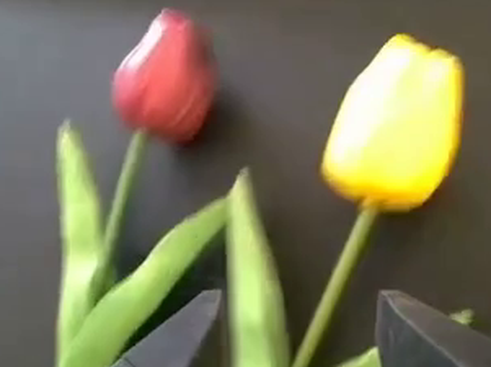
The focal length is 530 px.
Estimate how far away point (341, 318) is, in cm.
16.9
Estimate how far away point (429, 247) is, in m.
0.167
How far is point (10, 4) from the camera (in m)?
0.263
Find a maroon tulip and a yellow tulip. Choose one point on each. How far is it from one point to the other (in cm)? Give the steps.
Maroon tulip: at (165, 75), depth ≈ 18.3 cm
Yellow tulip: at (393, 121), depth ≈ 14.9 cm
Gap across the image ≈ 7.4 cm
Depth gap = 18.3 - 14.9 = 3.4 cm
Total distance = sqrt(gap across the image^2 + depth gap^2) = sqrt(7.4^2 + 3.4^2) = 8.1 cm
